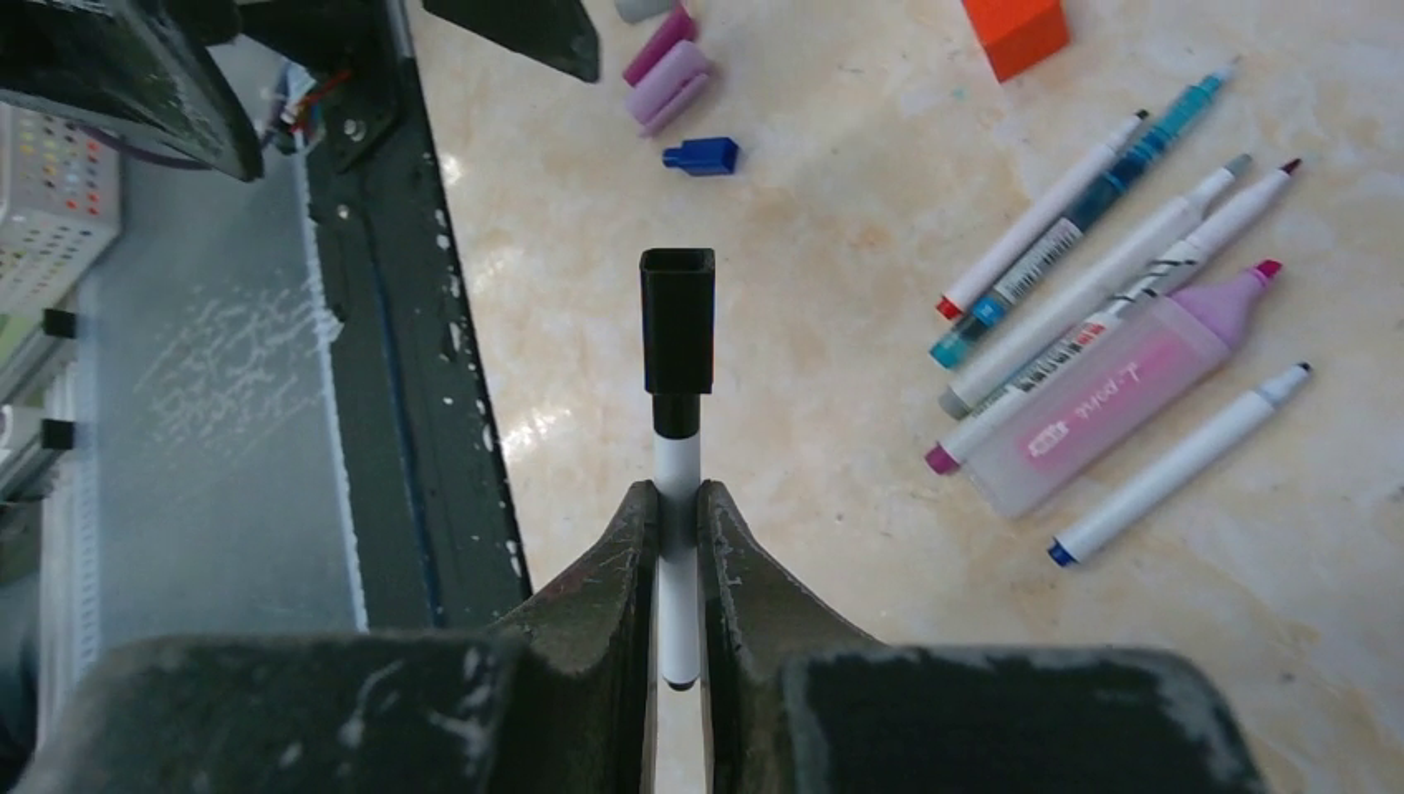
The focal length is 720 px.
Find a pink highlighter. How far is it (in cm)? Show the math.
Position in the image: (1168, 348)
Edge pixels: (1103, 343), (1157, 412)
Size in the image = sqrt((1157 - 1103)**2 + (412 - 343)**2) = 88 px
True size ~ 2.5 cm
Depth = focal length * true size / size in the image = 720 * 2.5 / 88 = 20.5 cm
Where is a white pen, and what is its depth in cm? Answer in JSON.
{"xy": [1221, 434], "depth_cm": 19.8}
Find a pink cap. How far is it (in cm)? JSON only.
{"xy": [651, 57], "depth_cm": 33.3}
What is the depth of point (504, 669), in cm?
3.3
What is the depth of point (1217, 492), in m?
0.20
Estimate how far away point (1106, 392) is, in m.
0.21
